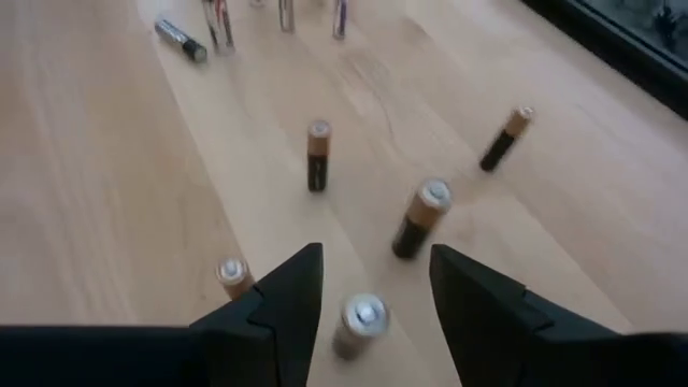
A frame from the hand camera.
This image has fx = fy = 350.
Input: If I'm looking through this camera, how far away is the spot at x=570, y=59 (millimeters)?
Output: Looks like 266 mm.
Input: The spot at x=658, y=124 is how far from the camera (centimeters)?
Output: Close to 23.3 cm.
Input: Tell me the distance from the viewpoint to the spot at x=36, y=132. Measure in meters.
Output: Looks like 0.183 m.
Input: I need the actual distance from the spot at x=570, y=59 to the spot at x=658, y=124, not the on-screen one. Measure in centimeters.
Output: Somewhere around 7.5 cm.
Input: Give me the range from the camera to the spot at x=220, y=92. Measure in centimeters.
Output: 21.2 cm from the camera.
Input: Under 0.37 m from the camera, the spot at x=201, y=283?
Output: yep
